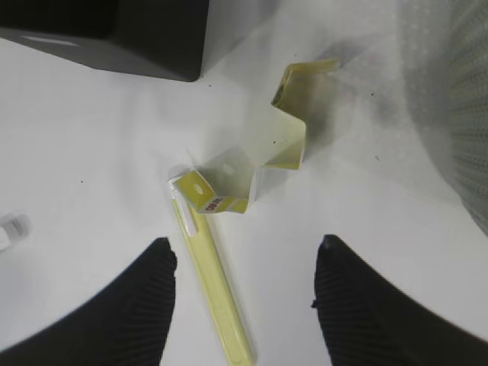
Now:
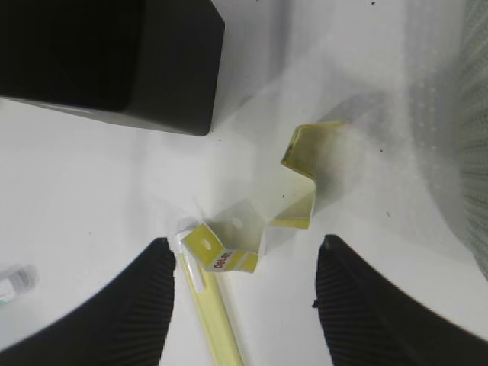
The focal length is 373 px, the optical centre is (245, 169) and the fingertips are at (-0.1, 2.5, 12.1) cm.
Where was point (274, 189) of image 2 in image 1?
[264, 134]
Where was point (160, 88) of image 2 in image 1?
[147, 20]
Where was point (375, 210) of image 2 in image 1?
[365, 155]
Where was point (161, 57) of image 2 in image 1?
out of view
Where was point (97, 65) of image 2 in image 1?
out of view
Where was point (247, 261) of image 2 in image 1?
[238, 204]
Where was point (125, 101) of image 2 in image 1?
[109, 28]
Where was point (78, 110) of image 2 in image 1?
[58, 42]
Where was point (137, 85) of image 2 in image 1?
[122, 11]
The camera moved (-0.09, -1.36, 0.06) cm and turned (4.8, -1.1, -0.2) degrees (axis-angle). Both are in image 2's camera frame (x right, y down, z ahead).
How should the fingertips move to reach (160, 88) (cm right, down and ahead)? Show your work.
In image 1: (147, 20)
Lens distortion: small
With the camera's turn undone = (147, 20) rotated by (-4.8, 1.1, 0.2) degrees = (158, 55)
Shift in y = 55 − 88 = -33 px
Pixels from centre = 55 − 169 = -114 px
Depth = (focal length × move down − pixels from centre × move ahead) / shift = (373 × (-1.36) − (-114) × 0.06) / (-33) = (-507.28 − (-6.84)) / (-33) = -500.44 / (-33) = 15.2 cm
Right of the camera = (x − centre x) × depth / focal length = (160 − 245) × 15.2 / 373 = -3.5 cm
Down from the camera = (y − centre y) × depth / focal length = (88 − 169) × 15.2 / 373 = -3.3 cm
From the fingertips = (right, down, depth) − fingertips = (-3.5, -3.3, 15.2) − (-0.1, 2.5, 12.1) = (-3.4, -5.8, 3.1) cm
Between the fingers? no
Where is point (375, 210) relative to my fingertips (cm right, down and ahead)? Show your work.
In image 1: (365, 155)
Lens distortion: small
With the camera's turn undone = (365, 155) rotated by (-4.8, 1.1, 0.2) degrees = (373, 187)
Shift in y = 187 − 210 = -23 px
Pixels from centre = 187 − 169 = 18 px
Depth = (focal length × move down − pixels from centre × move ahead) / shift = (373 × (-1.36) − 18 × 0.06) / (-23) = (-507.28 − 1.08) / (-23) = -508.36 / (-23) = 22.1 cm
Right of the camera = (x − centre x) × depth / focal length = (375 − 245) × 22.1 / 373 = 7.7 cm
Down from the camera = (y − centre y) × depth / focal length = (210 − 169) × 22.1 / 373 = 2.4 cm
From the fingertips = (right, down, depth) − fingertips = (7.7, 2.4, 22.1) − (-0.1, 2.5, 12.1) = (7.8, -0.1, 10.0) cm
Between the fingers? no
